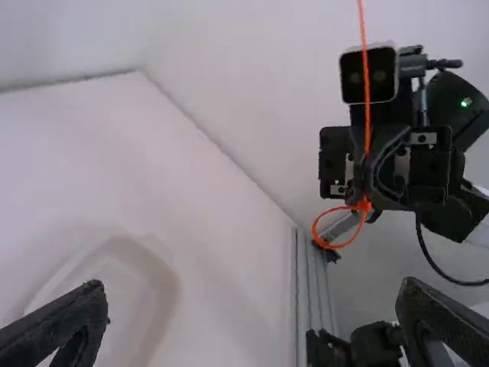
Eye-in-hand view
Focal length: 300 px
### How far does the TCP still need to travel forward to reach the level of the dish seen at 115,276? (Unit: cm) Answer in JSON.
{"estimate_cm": 23.8}

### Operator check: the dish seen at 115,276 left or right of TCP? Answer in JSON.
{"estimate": "left"}

